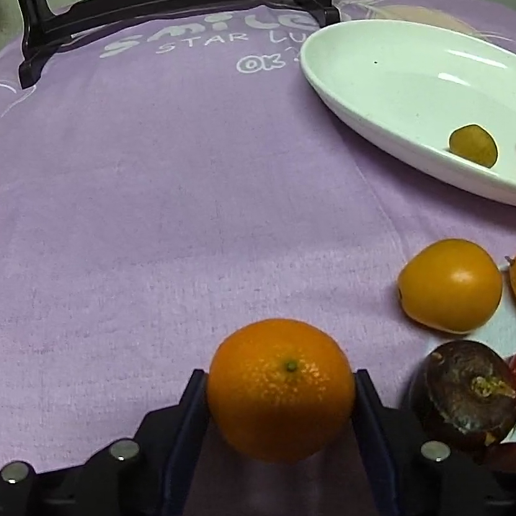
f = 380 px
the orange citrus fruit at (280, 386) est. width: 41 millimetres
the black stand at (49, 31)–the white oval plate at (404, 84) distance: 408 millimetres
